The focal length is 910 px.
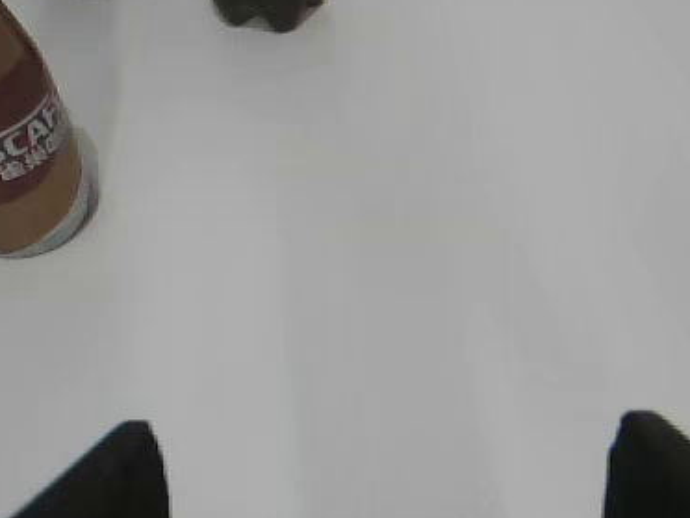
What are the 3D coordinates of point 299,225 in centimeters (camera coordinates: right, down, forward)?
(-1.8, -1.4, 37.2)

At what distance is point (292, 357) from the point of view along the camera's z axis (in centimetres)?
33.3

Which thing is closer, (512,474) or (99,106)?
(512,474)

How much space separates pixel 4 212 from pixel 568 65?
251 millimetres

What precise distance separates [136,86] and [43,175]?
0.338ft

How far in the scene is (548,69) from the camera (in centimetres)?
42.0

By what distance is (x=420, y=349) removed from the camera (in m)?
0.33

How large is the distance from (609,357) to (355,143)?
0.483ft

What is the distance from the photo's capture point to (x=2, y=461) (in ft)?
1.04

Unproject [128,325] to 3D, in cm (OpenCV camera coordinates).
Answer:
(-8.1, 2.5, 34.8)

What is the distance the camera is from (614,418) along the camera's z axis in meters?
0.30

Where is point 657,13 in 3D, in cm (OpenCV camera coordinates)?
(15.1, -11.8, 43.9)

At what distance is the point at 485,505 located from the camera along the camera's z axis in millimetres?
290

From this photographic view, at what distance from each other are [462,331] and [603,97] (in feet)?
0.47

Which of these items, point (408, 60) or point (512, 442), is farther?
point (408, 60)

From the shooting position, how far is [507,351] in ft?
1.07

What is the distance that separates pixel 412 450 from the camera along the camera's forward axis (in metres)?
0.30

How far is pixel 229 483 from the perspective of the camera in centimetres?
30.3

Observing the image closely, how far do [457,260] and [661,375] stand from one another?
0.09 metres

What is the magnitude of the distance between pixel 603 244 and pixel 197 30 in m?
0.23

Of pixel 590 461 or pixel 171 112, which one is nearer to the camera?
pixel 590 461
